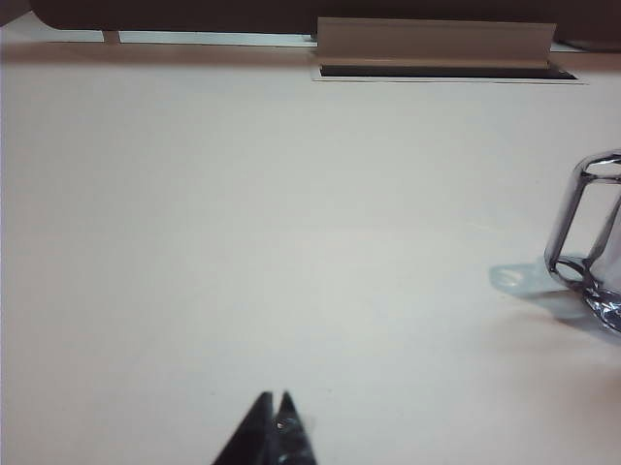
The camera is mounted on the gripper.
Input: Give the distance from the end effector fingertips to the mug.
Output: 25.0 cm.
